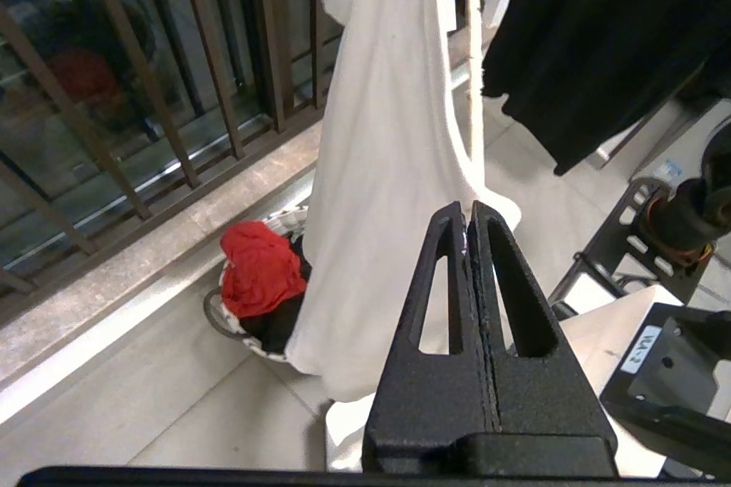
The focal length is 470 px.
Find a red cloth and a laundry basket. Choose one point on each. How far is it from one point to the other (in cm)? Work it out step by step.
Red cloth: pixel (263, 281), depth ≈ 99.2 cm
Laundry basket: pixel (286, 221), depth ≈ 109.5 cm
Offset in the image plane ≈ 13.4 cm
Depth offset = 109.5 − 99.2 = 10.3 cm
Straight-line distance = √(offset in the image plane² + depth offset²) = √(13.4² + 10.3²) = 16.9 cm
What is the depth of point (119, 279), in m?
0.990
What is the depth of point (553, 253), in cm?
153.9
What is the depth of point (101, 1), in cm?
67.0
